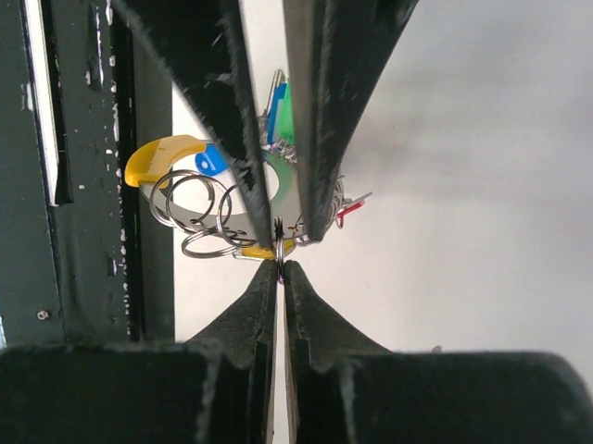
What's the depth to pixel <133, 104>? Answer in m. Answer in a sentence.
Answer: The distance between the lens and pixel <133, 104> is 0.297 m.
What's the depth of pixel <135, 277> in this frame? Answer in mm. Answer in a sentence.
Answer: The estimated depth of pixel <135, 277> from the camera is 344 mm.
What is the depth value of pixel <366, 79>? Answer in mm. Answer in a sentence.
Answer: From the lens, pixel <366, 79> is about 85 mm away.
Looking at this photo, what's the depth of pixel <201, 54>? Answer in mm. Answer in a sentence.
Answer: Pixel <201, 54> lies at roughly 72 mm from the camera.
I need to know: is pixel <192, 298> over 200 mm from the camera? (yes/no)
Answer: yes
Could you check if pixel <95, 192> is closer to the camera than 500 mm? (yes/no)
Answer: yes
